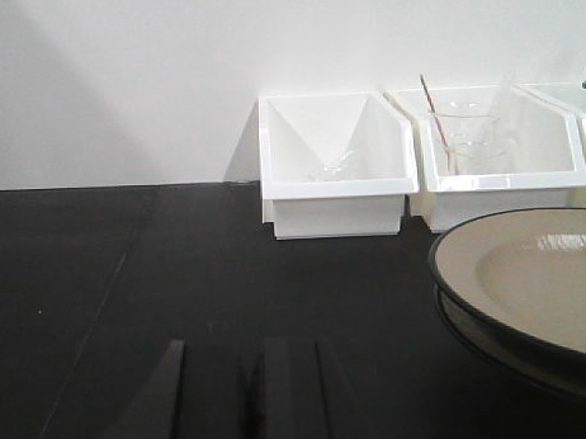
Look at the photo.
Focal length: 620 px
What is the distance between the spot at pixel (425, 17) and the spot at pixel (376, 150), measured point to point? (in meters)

Approx. 0.191 m.

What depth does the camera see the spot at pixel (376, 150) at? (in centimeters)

Approx. 73.3 cm.

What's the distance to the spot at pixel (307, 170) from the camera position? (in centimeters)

Approx. 83.3 cm.

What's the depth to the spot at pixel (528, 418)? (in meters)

Approx. 0.396 m.

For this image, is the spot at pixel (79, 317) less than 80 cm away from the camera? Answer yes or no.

Yes.

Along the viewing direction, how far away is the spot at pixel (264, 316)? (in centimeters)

Approx. 51.4 cm.

